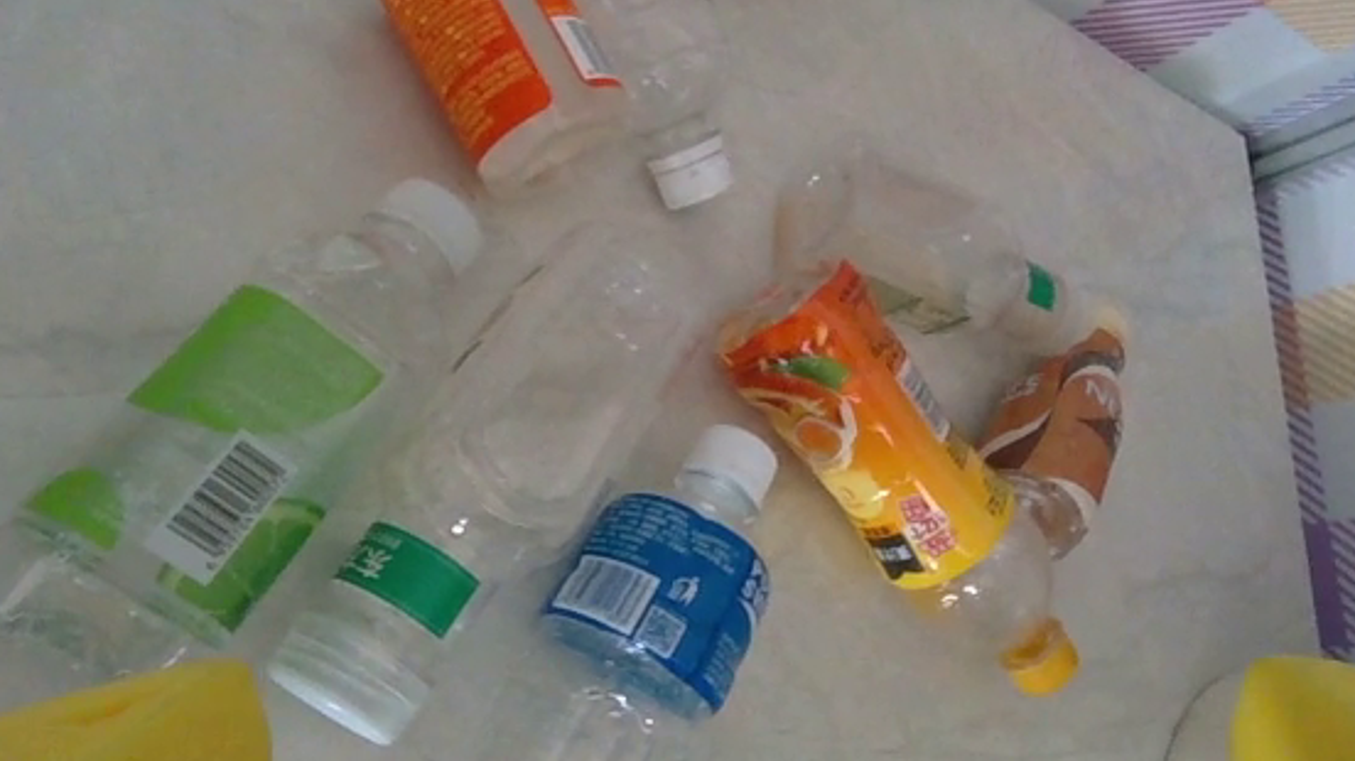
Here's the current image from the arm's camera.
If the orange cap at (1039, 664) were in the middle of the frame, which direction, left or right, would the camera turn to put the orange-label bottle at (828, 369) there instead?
left
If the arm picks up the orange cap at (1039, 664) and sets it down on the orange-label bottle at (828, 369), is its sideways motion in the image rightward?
no
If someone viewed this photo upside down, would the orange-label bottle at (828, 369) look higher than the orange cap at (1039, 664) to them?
no
